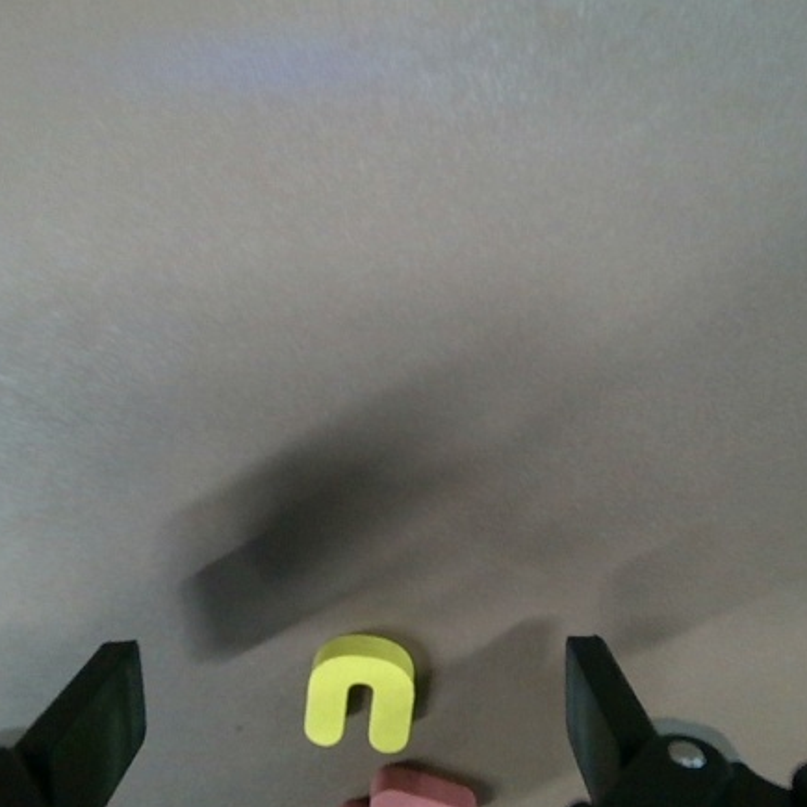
Where along the depth axis is the yellow u-shaped letter at (x=360, y=668), counting from the camera? Tell me briefly.
Looking through the camera, the yellow u-shaped letter at (x=360, y=668) is about 0.155 m away.
